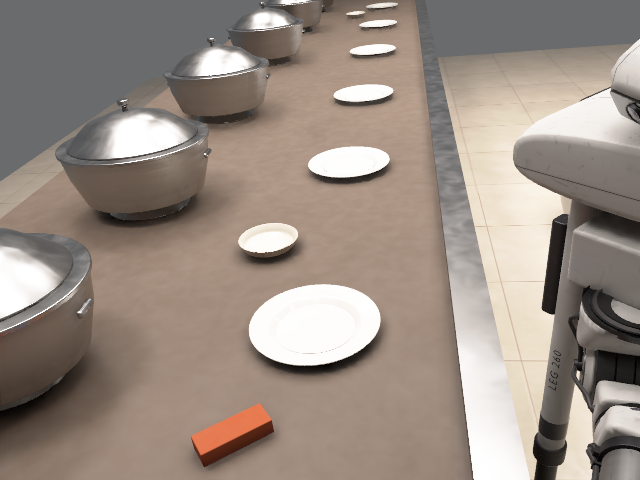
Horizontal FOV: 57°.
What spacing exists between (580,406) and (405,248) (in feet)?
3.98

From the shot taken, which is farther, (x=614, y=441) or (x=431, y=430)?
(x=431, y=430)

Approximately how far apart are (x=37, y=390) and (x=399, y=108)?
6.266ft

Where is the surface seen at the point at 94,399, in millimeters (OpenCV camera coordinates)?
(-435, 308, 1134)

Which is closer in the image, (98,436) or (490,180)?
(98,436)

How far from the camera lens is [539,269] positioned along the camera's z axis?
3059mm

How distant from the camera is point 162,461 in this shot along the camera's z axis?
38.79 inches

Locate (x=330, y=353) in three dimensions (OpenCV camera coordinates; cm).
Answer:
(2.1, 22.3, 115.6)

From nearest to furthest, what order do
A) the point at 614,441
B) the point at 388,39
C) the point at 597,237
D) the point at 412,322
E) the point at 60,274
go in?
the point at 614,441
the point at 597,237
the point at 60,274
the point at 412,322
the point at 388,39

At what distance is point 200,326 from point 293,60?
2.66 meters

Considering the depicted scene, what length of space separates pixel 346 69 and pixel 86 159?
194.3cm

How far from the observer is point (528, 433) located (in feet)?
7.03

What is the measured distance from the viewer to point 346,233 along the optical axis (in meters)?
1.62

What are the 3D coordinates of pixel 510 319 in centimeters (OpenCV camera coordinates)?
(88.2, 36.8, 272.4)

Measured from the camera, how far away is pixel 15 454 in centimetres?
103.1

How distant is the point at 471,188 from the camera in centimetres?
398.7

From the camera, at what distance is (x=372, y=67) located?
3.27m

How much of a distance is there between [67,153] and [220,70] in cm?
91.4

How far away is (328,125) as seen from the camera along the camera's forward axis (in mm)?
2452

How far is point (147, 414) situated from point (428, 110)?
1807mm

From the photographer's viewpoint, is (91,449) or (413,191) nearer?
(91,449)

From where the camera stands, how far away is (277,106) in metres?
2.77

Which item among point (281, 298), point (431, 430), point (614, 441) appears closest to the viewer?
point (614, 441)
